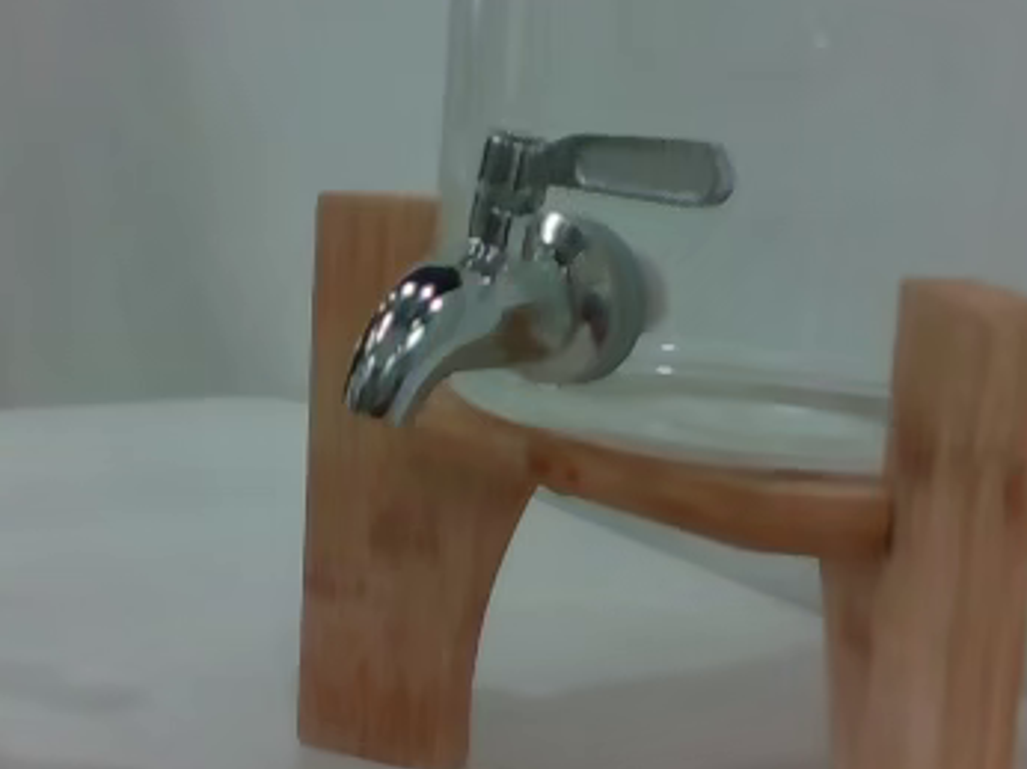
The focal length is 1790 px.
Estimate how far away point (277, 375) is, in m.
0.876
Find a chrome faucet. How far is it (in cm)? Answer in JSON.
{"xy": [544, 298], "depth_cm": 34.0}
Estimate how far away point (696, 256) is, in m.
0.341
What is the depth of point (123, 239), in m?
0.987
